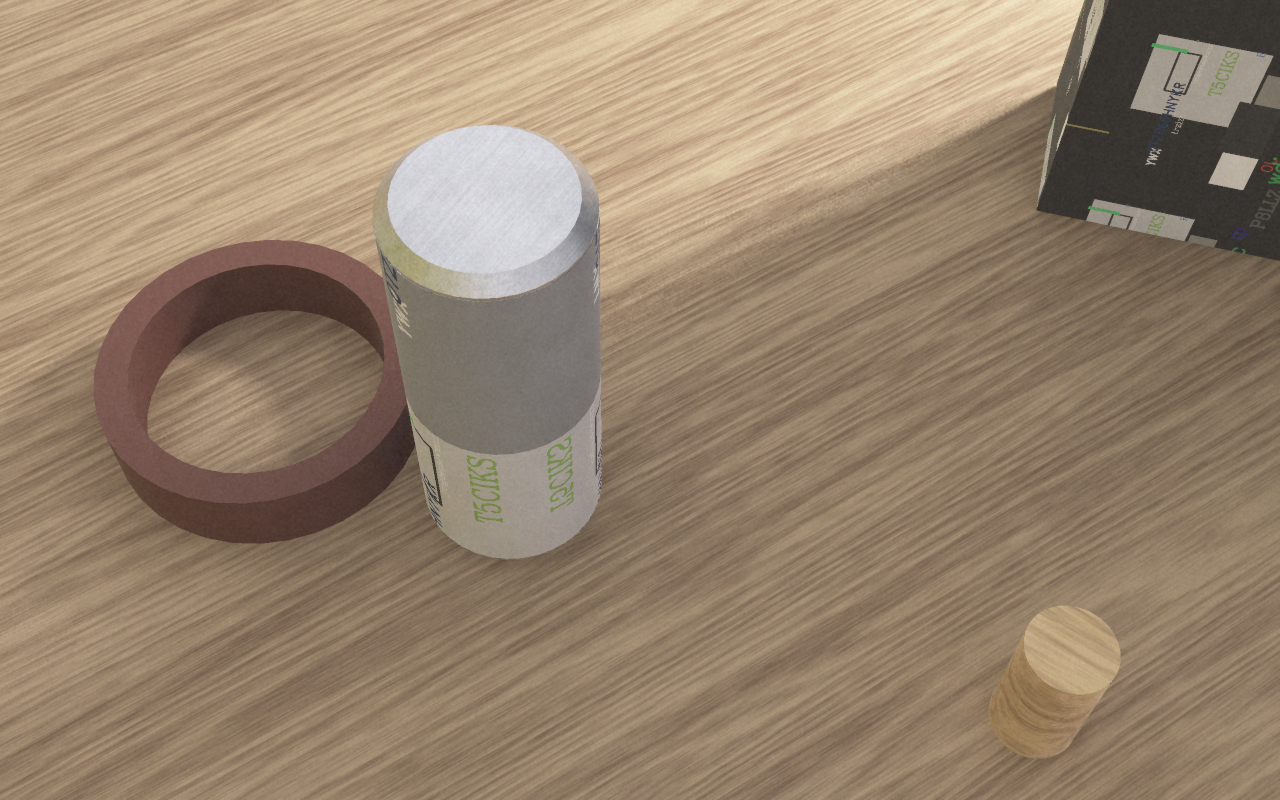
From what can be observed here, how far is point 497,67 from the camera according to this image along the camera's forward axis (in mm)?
574

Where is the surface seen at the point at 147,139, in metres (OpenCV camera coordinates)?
(-0.173, -0.091, 0.552)

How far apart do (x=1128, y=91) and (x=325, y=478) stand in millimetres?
271

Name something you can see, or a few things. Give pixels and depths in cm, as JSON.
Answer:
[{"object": "can", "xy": [497, 332], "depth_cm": 36.4}]

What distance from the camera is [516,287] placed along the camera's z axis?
35.4 cm

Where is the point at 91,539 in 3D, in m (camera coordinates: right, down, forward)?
(-0.162, 0.041, 0.465)

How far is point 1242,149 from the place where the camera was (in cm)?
49.4

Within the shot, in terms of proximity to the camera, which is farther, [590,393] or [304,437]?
[304,437]

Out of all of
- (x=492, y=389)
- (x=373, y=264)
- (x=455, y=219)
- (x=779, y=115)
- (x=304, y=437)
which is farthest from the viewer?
(x=779, y=115)

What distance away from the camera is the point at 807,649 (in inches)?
17.68

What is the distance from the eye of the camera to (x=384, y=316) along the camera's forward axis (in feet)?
1.58

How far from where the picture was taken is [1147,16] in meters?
0.46

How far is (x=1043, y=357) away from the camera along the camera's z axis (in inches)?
19.95

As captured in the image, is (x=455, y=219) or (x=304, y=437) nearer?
(x=455, y=219)

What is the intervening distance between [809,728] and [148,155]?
11.88 inches

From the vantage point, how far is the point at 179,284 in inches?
19.17

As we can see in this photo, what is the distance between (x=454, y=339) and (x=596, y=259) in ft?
0.13

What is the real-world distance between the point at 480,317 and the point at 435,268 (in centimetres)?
1.5
